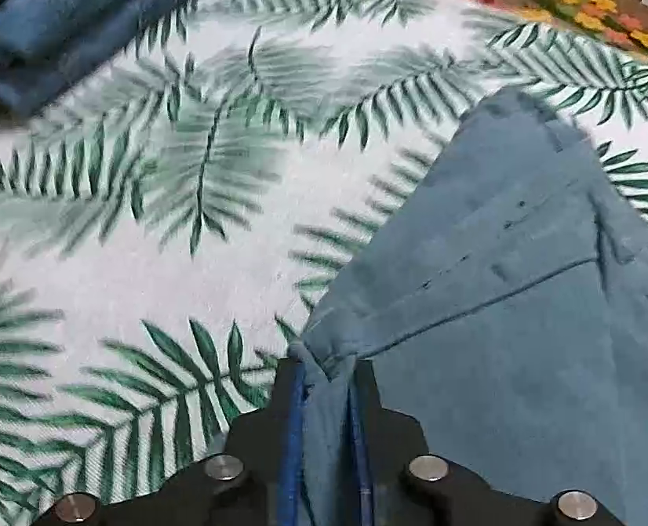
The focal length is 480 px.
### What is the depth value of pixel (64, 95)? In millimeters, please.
299 mm

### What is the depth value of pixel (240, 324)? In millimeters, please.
185 mm

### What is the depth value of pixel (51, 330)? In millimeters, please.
185 mm

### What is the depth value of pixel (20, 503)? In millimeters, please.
139 mm

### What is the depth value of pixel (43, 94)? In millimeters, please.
282 mm

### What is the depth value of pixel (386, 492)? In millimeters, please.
79 mm

